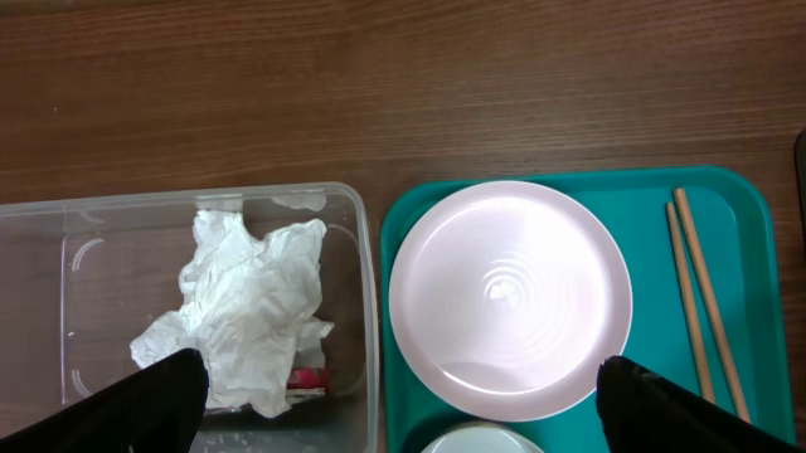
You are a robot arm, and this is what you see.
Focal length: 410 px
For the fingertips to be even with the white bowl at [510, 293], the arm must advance 21 cm.
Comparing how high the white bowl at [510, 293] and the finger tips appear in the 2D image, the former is higher.
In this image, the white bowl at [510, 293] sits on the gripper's right.
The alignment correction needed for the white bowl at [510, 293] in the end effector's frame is 9 cm right and 13 cm down.
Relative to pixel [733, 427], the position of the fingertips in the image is higher.
